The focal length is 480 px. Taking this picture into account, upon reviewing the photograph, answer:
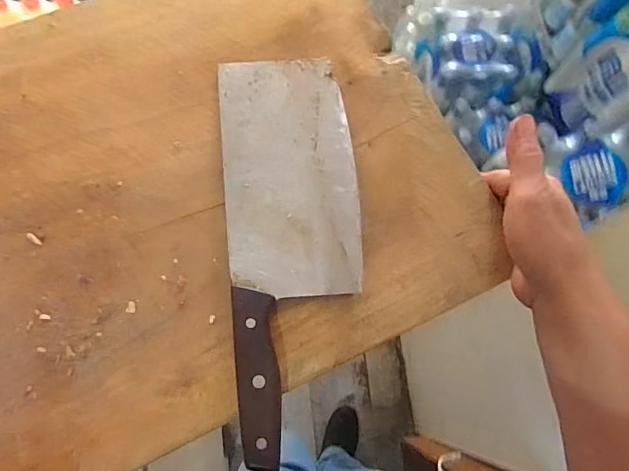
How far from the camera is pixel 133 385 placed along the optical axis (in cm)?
34.1

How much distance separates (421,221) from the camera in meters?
0.406

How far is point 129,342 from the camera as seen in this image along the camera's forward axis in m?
0.353

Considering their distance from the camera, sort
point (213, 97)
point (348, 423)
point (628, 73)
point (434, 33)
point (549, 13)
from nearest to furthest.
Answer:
point (213, 97)
point (628, 73)
point (549, 13)
point (434, 33)
point (348, 423)

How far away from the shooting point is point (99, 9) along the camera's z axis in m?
0.429

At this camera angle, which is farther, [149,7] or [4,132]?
[149,7]

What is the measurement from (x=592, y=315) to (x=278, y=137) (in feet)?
0.871

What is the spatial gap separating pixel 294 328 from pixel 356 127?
18.0cm

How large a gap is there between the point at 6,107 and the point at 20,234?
0.358 feet

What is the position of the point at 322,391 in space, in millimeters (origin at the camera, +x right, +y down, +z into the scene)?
(23, 468, 1395)

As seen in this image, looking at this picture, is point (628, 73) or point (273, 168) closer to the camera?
point (273, 168)

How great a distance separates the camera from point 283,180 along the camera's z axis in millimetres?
396

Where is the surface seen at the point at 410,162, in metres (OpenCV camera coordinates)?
(0.078, -0.058, 0.421)

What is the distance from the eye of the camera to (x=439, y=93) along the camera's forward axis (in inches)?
44.46

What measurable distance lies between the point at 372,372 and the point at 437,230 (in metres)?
1.091

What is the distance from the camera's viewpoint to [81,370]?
0.340 metres

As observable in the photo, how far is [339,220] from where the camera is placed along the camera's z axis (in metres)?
0.390

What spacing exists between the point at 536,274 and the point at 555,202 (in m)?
0.051

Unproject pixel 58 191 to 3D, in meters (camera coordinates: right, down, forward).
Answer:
(-0.204, -0.034, 0.381)

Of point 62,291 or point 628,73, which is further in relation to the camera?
point 628,73

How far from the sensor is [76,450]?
12.53 inches

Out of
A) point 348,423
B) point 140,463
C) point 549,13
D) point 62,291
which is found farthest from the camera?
point 348,423

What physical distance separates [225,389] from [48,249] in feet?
0.579
